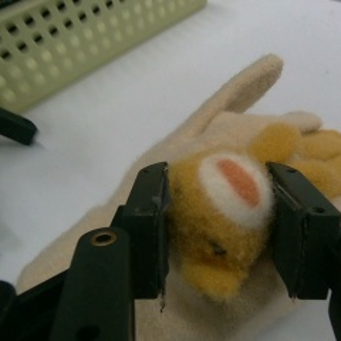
[INFO] depth at the spot at x=286, y=229 (inches): 3
[INFO] dist the spot at x=286, y=229 to the spot at x=207, y=67 (inches): 10
[INFO] the spot at x=121, y=23 ↔ the spot at x=39, y=16 distance (inches): 3
[INFO] the spot at x=16, y=148 camera range (inches): 10
